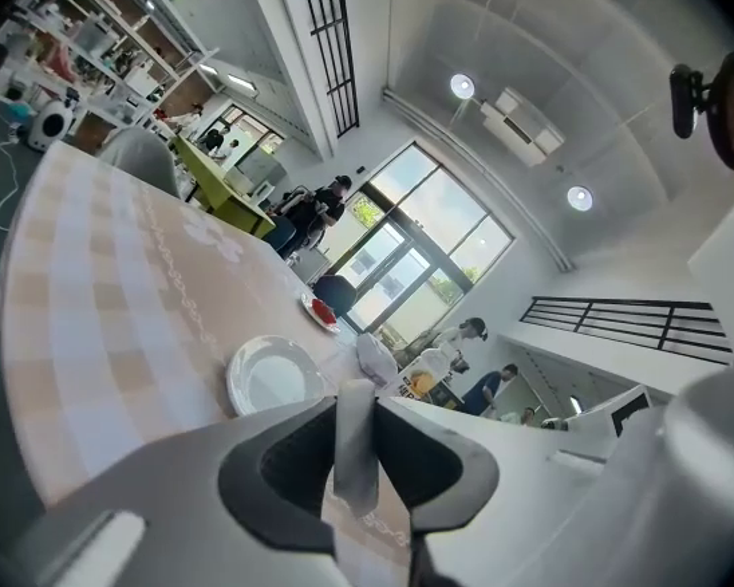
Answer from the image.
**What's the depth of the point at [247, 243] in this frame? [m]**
0.51 meters

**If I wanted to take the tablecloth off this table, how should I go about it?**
Clear everything off the table first, then lift the cloth gently by its edges.

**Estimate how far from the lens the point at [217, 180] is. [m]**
1.02 meters

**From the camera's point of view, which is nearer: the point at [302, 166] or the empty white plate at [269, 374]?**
the empty white plate at [269, 374]

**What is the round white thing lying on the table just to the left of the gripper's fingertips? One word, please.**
Plate

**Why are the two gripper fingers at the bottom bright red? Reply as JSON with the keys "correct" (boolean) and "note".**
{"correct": false, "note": "The gripper fingers are black, not bright red."}

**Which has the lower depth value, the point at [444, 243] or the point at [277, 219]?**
the point at [277, 219]

